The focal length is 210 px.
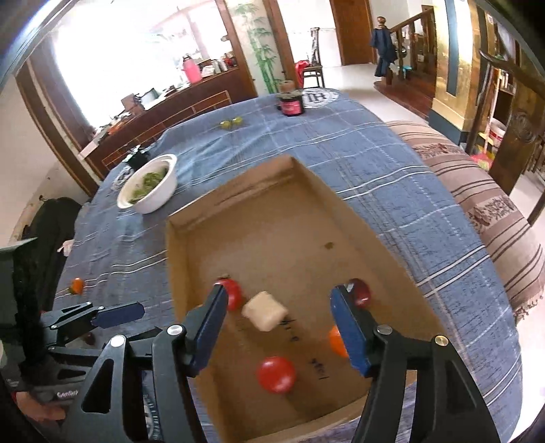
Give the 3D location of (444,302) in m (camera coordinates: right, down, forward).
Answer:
(0.167, 0.068, 0.153)

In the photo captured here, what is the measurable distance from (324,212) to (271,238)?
73 mm

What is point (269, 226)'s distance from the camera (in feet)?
0.884

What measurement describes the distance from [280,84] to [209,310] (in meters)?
0.495

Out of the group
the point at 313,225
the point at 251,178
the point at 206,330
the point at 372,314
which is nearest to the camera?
the point at 206,330

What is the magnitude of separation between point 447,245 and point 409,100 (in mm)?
2681

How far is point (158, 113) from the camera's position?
0.892 m

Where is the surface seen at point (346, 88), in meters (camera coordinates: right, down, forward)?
(0.982, -2.087, 2.349)

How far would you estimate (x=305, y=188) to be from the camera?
291mm

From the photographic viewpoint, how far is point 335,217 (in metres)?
0.246

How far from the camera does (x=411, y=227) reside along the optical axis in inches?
8.34

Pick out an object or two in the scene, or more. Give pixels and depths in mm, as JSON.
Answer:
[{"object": "cardboard box", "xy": [341, 211], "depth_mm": 230}]

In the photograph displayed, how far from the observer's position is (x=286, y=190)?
0.300 meters

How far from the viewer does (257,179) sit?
0.297 metres

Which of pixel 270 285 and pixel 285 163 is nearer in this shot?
pixel 270 285

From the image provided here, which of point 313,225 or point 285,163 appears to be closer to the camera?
point 313,225

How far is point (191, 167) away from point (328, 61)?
14.962 ft

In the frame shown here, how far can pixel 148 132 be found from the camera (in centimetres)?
95.5
